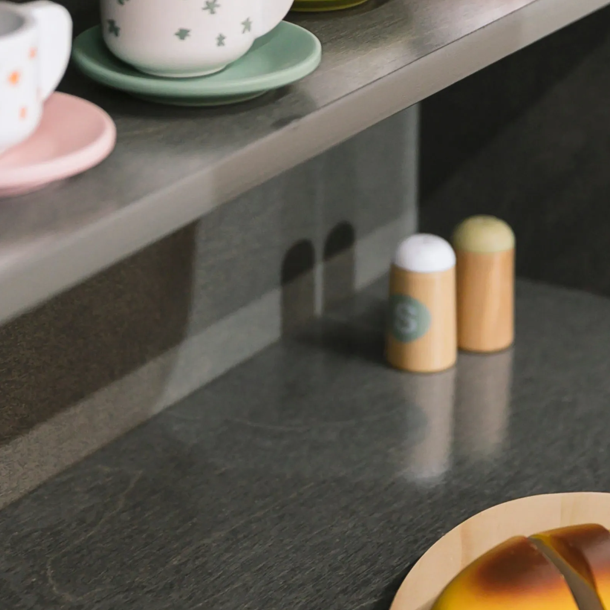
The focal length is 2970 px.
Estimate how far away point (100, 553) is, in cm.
128.9
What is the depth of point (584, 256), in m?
1.560
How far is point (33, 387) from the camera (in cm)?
132.9
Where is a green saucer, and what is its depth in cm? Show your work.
Location: (213, 86)
Endpoints: (82, 71), (321, 59)
Size in pixels = sqrt((321 - 82)**2 + (71 - 59)**2) = 239 px
True size ~ 9.2 cm
Distance from the camera = focal length * true size / size in pixels = 2970 * 9.2 / 239 = 114.3 cm
